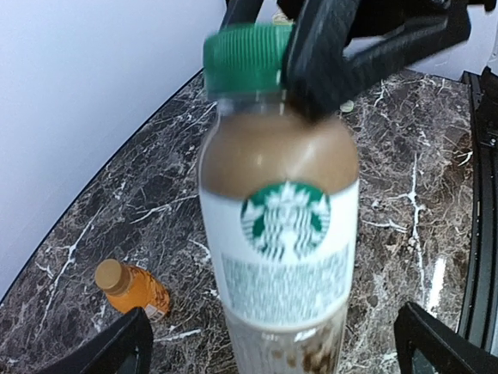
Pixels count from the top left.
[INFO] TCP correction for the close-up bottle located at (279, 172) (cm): 0 right, 6 up
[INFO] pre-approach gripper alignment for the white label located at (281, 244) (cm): 0 right, 4 up
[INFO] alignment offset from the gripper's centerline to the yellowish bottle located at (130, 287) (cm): 16 left, 16 down
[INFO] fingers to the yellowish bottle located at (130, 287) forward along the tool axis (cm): 15
